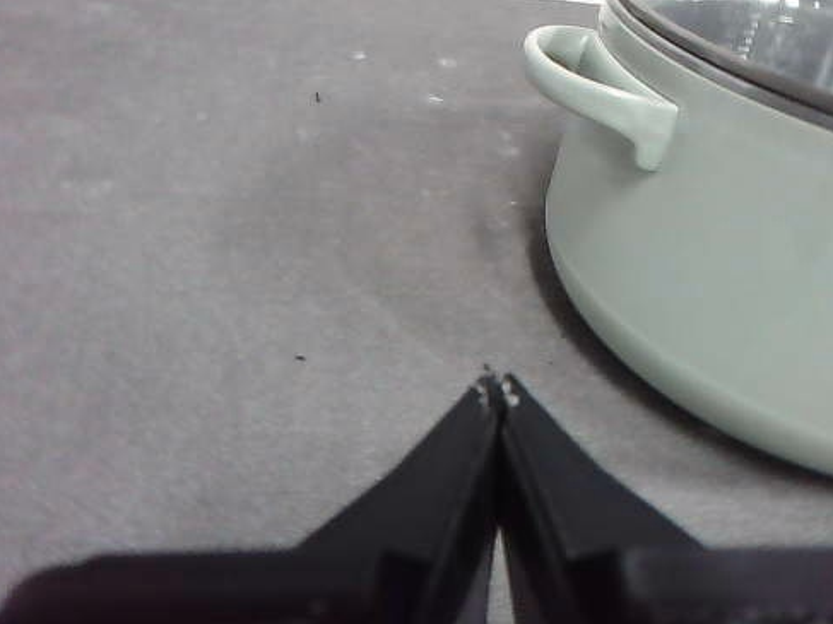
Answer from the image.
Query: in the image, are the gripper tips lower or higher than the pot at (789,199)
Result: Lower.
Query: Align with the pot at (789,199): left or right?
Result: Right.
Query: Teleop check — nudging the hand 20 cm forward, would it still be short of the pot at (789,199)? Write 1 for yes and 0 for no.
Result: 0
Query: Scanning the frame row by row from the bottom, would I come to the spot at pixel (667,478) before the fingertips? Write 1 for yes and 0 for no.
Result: 1.
